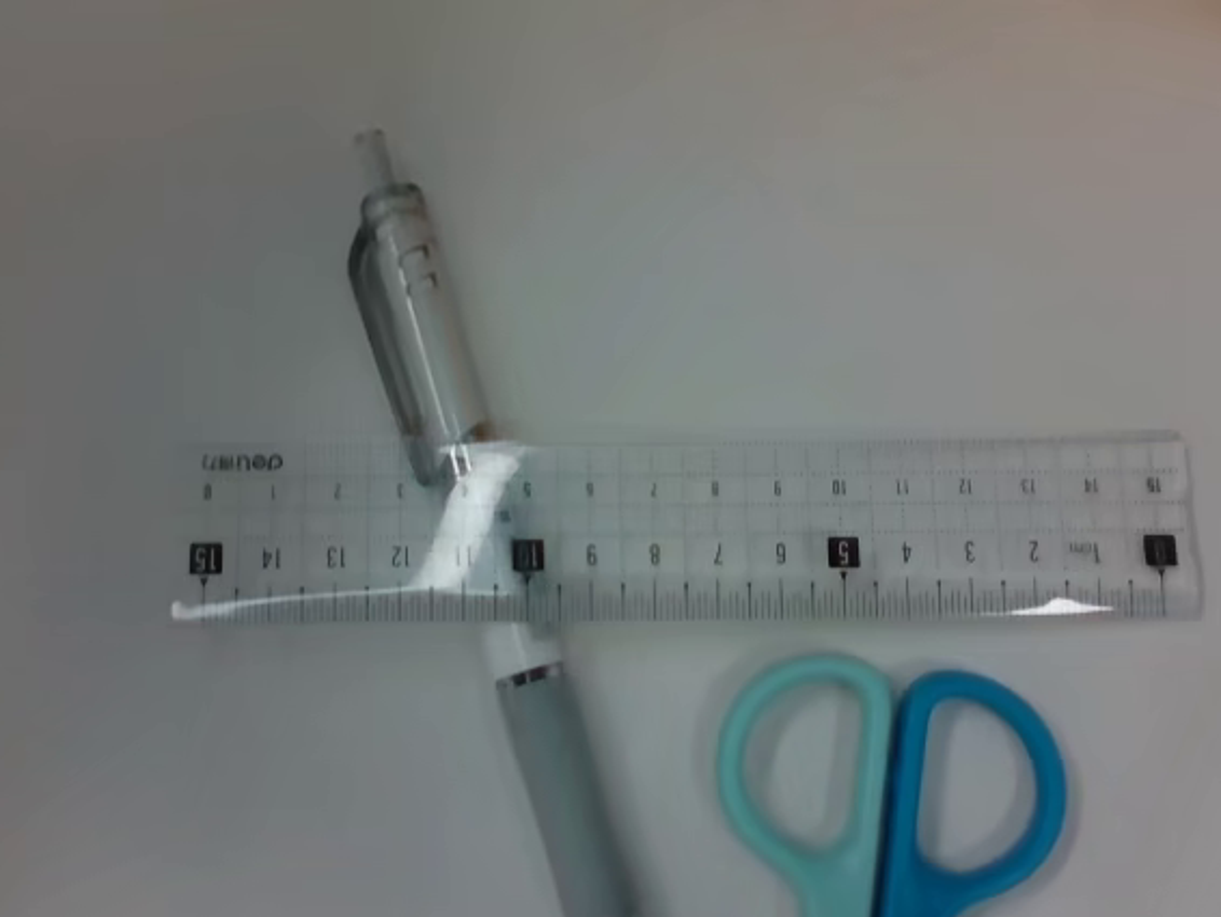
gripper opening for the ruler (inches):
1.1
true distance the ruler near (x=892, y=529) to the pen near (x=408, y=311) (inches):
3.4
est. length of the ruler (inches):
6.5
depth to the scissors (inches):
7.9
